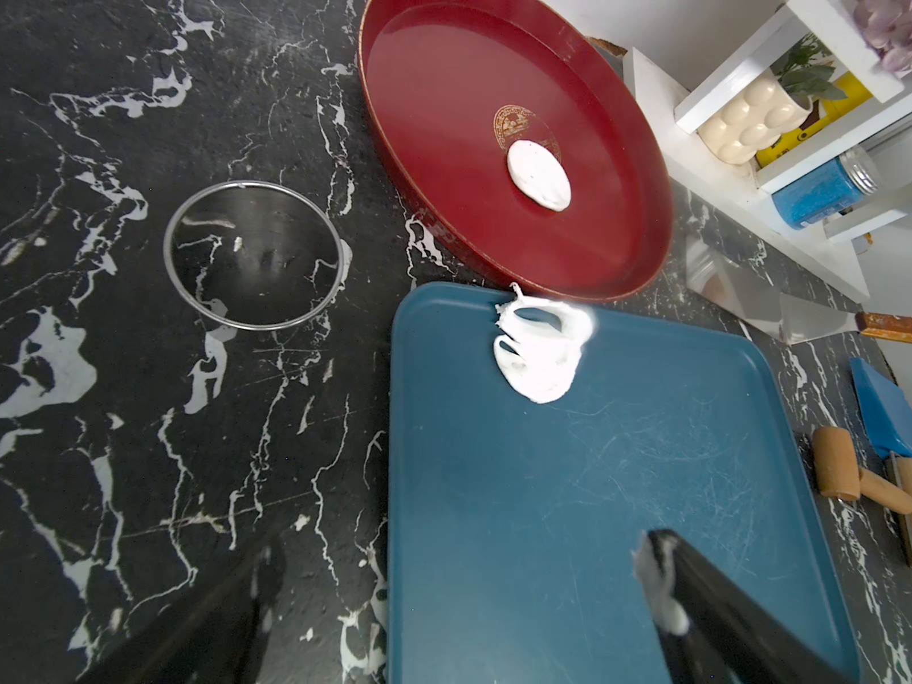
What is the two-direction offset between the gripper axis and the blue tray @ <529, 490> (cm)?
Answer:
3.7 to the right, then 9.3 down
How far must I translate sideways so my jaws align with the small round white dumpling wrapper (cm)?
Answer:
5.9 to the right
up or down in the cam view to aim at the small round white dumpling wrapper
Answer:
up
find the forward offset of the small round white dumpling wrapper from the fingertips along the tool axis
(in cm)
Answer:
28.1
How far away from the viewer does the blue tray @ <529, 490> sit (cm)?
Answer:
22.8
